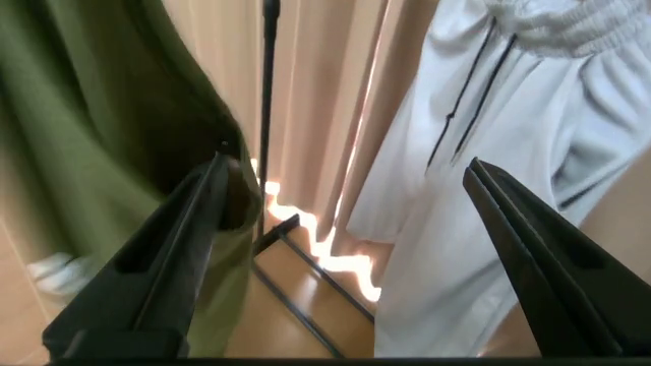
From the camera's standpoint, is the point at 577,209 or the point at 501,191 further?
the point at 577,209

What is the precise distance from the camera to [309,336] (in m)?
0.967

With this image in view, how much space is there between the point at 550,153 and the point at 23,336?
4.042 feet

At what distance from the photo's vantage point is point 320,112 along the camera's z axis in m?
0.833

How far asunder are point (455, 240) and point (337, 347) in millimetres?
726

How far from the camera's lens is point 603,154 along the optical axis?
248 millimetres

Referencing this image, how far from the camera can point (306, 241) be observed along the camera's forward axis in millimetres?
1181

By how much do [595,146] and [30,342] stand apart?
1243 millimetres

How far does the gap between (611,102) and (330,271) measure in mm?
962

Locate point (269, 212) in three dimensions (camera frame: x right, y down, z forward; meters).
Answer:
(-0.205, 0.112, 1.268)

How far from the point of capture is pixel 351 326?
999mm

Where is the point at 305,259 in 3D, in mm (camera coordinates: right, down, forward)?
(-58, 260, 1136)

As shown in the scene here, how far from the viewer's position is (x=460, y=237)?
0.359 m

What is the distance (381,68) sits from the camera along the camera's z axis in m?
0.557

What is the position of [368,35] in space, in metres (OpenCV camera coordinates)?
(0.079, -0.255, 0.567)

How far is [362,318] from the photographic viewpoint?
1.020m

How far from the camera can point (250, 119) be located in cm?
110.0

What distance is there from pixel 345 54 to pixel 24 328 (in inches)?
43.22

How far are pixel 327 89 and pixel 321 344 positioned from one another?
2.316ft
